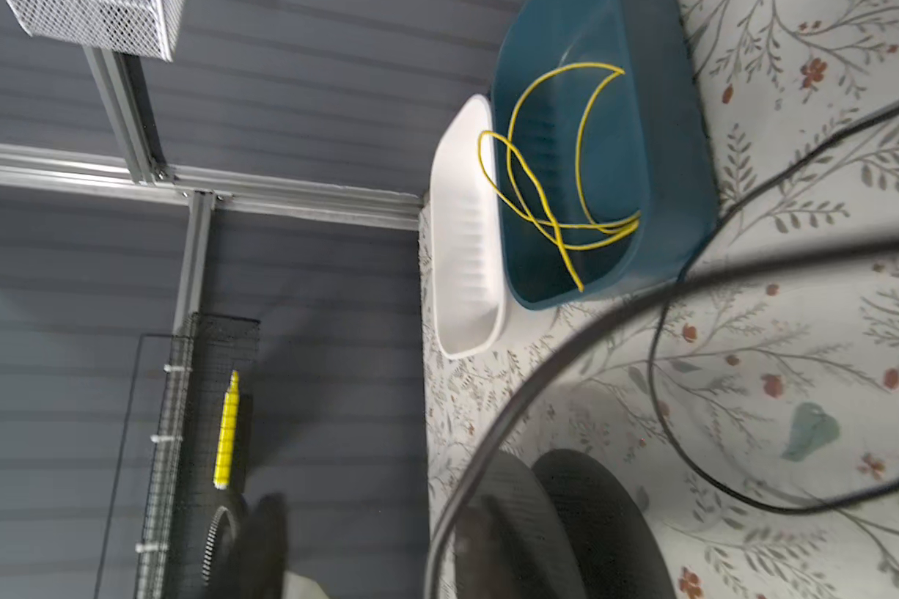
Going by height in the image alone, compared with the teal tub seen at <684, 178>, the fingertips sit lower.
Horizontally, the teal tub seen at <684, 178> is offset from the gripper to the right.
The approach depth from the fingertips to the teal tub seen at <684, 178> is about 20.5 cm.
